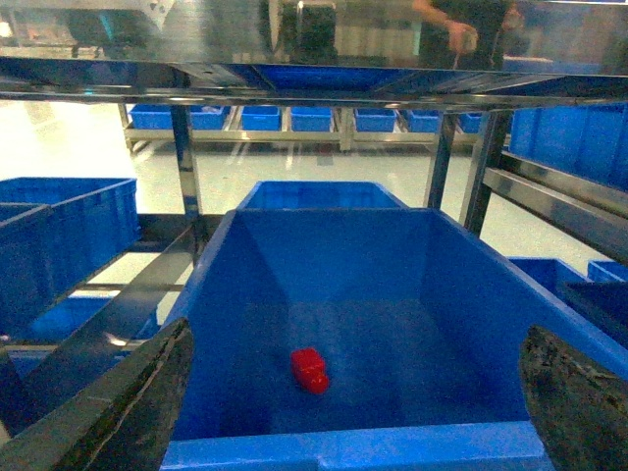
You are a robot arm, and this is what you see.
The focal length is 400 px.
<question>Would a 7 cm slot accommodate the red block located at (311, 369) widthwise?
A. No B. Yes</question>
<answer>B</answer>
